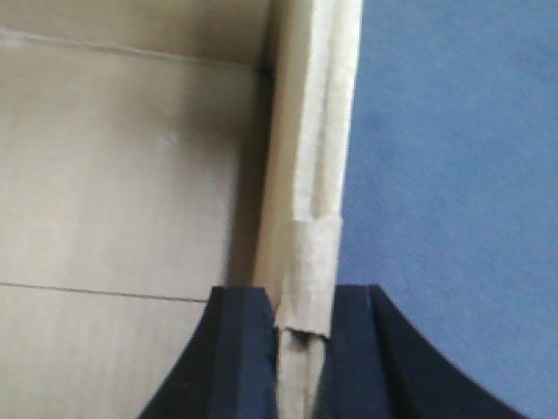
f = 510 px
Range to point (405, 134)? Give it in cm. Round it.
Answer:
34 centimetres
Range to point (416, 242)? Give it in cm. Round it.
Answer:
33 centimetres
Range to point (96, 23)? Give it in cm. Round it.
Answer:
29 centimetres
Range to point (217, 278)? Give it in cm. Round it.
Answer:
29 centimetres
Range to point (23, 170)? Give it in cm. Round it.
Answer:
30 centimetres
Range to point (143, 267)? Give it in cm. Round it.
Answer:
29 centimetres
